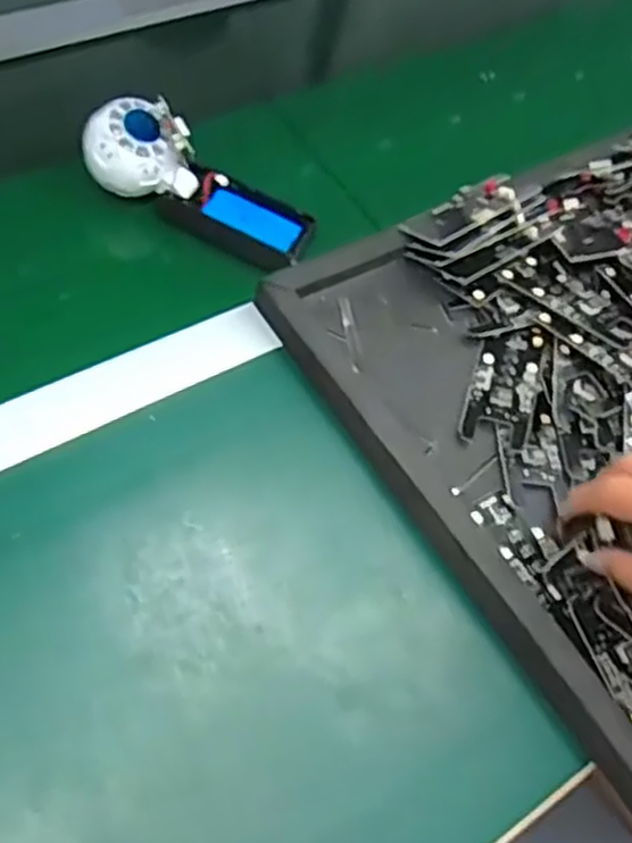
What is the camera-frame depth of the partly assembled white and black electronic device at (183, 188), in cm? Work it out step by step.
Edges: (94, 110), (286, 266)
Physical size across the view ≈ 17.5 cm
Apparent size = sqrt((286 - 94)^2 + (266 - 110)^2) = 247 px
Focal length ≈ 780 px
Distance from the camera = focal length * physical size / apparent size = 780 * 17.5 / 247 = 55.3 cm
